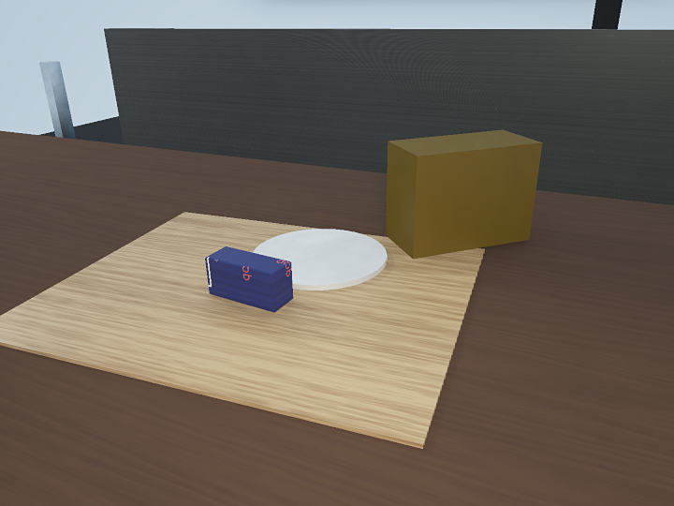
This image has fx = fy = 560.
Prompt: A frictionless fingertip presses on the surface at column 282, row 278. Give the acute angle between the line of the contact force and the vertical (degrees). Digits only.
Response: 90

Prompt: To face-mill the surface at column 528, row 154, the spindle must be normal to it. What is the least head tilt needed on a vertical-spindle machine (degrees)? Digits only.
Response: 90

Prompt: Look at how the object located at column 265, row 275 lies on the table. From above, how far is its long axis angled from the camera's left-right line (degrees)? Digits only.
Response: 29

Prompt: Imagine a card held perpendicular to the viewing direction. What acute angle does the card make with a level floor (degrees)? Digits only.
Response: 66

